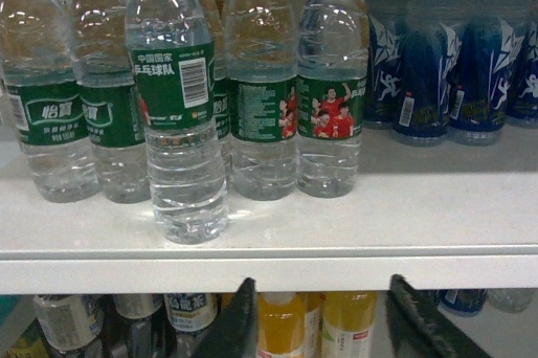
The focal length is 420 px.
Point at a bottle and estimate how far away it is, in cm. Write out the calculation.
Pixel: (32, 32)
Edge pixels: (3, 74), (71, 62)
Size in pixels = sqrt((71 - 3)**2 + (74 - 62)**2) = 69 px
Actual size ~ 5.5 cm
Depth = focal length * actual size / size in pixels = 420 * 5.5 / 69 = 33.5 cm
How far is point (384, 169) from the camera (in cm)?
47.0
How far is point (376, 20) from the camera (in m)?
0.511
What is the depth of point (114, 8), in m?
0.333
